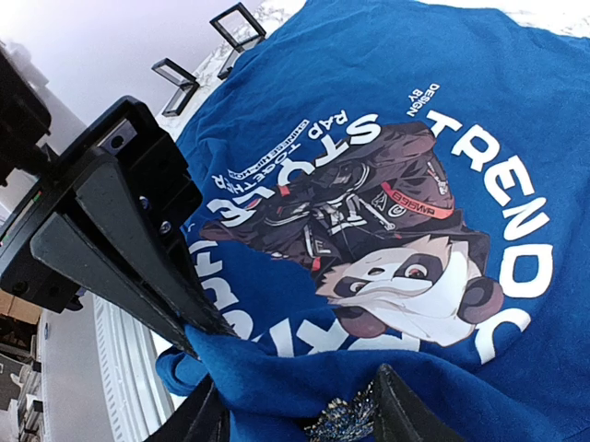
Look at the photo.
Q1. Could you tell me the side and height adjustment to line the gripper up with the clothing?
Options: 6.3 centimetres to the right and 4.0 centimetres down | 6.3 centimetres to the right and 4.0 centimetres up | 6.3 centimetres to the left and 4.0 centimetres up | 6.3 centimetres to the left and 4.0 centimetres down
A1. 6.3 centimetres to the right and 4.0 centimetres up

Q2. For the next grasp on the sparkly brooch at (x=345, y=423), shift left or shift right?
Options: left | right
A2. right

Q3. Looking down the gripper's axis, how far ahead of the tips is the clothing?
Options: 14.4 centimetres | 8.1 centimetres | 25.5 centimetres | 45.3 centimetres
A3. 14.4 centimetres

